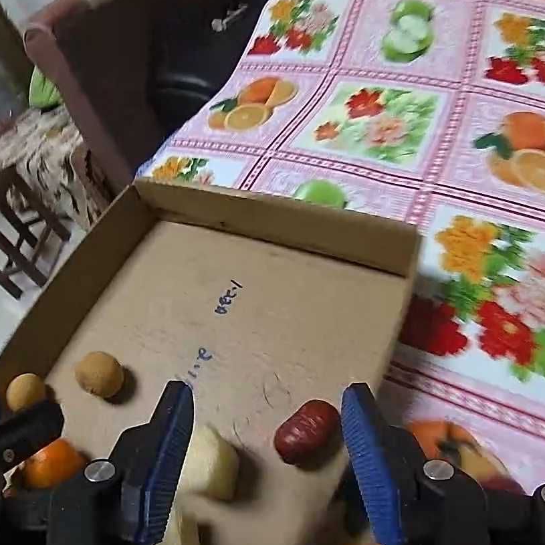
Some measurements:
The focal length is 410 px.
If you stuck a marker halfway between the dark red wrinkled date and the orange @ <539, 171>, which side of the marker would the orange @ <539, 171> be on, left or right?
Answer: right
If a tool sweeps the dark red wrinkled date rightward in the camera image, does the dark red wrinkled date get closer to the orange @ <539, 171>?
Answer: yes
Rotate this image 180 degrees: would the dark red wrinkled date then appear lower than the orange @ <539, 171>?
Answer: no
